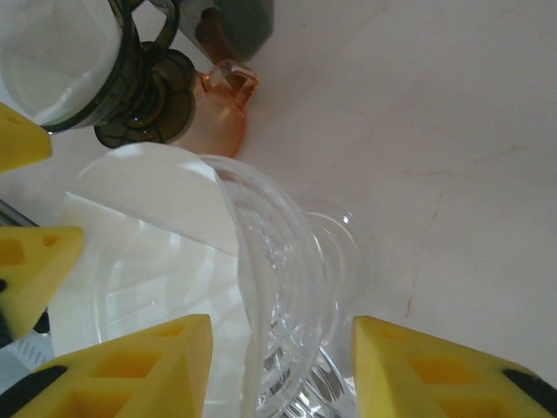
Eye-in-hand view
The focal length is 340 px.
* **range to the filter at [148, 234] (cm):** 14.7
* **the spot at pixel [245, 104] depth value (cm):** 34.1
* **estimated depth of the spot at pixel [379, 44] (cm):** 30.2
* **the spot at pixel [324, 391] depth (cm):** 28.8
